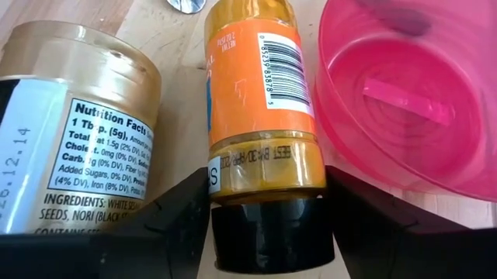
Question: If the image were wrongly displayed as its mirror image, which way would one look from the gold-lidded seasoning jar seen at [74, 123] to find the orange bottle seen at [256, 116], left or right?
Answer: left

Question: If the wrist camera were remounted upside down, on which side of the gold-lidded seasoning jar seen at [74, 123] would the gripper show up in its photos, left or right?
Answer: left

